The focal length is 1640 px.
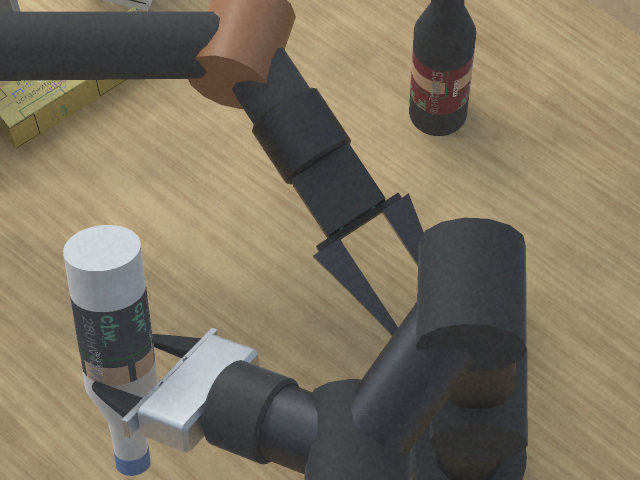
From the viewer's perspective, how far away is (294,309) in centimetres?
158.4

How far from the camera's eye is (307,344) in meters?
1.565

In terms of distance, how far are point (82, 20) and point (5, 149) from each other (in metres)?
0.299

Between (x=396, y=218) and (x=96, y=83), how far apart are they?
15.83 inches

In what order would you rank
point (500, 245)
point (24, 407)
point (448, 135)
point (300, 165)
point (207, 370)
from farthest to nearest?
1. point (448, 135)
2. point (24, 407)
3. point (300, 165)
4. point (207, 370)
5. point (500, 245)

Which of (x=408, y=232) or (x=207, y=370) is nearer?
(x=207, y=370)

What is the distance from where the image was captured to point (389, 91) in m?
1.705

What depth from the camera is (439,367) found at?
3.897 ft

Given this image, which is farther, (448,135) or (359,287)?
(448,135)

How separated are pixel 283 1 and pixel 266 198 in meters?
0.241

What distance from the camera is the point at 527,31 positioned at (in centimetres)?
174.0

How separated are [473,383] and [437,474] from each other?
22.0 centimetres

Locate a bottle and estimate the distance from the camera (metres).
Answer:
(113,327), 1.280 metres

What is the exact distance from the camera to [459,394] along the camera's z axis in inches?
50.93

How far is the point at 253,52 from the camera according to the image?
4.727 feet

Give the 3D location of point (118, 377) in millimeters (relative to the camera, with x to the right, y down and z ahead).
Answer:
(-161, 110, 1310)

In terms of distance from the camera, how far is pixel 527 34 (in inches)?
68.43

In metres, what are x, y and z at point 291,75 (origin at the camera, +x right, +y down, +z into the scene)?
(-0.025, -0.146, 1.459)
